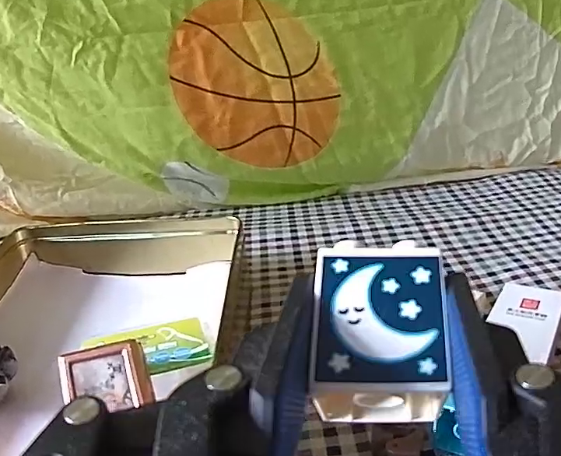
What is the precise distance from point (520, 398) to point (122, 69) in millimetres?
398

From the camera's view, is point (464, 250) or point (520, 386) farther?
point (464, 250)

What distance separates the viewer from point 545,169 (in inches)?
19.15

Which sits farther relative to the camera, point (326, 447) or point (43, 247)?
point (43, 247)

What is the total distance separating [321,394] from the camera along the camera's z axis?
10.2 centimetres

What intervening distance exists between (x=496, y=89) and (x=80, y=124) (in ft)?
1.36

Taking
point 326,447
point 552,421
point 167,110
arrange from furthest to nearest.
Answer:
point 167,110 → point 326,447 → point 552,421

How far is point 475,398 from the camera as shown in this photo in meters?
0.08

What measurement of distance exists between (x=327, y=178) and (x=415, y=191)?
96mm

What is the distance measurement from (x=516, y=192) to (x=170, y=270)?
0.35 metres

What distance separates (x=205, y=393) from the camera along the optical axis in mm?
82

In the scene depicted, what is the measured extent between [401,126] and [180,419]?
0.41 m

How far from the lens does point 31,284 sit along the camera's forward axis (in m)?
0.34

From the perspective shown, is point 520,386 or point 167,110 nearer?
point 520,386

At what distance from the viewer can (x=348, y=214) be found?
45.3cm

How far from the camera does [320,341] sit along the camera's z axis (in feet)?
0.35

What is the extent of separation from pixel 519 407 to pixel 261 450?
0.147 feet

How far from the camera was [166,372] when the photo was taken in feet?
0.73

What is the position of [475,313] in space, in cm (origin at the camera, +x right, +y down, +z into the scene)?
(4.1, 1.9, 9.7)

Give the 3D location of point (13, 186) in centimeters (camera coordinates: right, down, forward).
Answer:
(-27.6, -3.2, 43.2)

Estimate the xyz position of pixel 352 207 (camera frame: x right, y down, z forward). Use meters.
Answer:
(0.071, -0.020, 0.466)

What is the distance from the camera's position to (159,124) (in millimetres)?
409

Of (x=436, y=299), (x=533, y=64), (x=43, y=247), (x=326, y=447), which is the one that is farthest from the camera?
(x=533, y=64)
